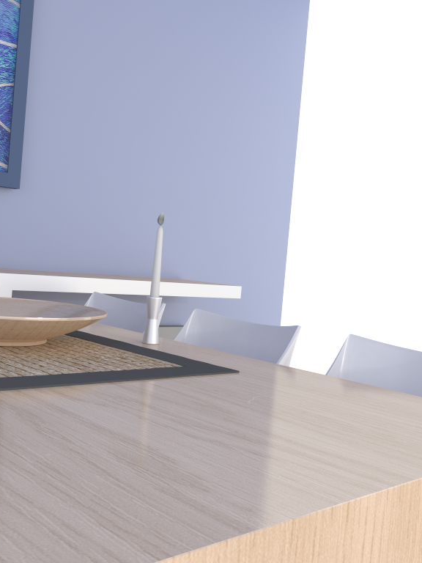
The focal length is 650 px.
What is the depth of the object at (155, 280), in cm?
171.6
